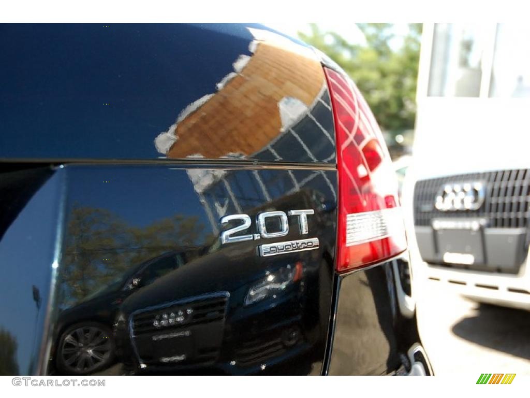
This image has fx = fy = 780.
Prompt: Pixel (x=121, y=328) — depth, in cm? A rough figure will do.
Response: 124 cm

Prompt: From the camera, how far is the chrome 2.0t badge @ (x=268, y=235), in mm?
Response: 1286 mm

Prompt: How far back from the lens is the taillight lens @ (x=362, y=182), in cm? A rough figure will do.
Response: 139 cm

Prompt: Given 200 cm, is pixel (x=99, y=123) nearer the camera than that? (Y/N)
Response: Y

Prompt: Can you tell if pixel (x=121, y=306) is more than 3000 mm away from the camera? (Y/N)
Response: N

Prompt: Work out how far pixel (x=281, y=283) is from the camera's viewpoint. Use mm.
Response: 1305 mm

